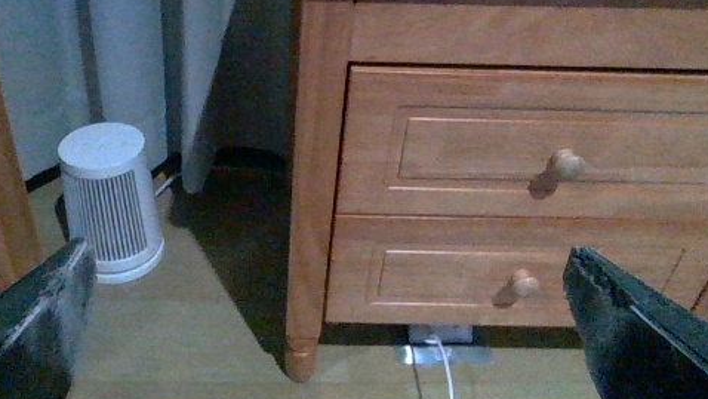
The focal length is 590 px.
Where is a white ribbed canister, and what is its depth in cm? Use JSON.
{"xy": [107, 180], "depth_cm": 73.7}
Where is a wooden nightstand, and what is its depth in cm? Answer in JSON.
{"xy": [525, 83], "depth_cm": 44.7}
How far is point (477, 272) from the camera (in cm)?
55.0
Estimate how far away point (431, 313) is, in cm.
58.7
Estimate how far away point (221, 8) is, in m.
0.792
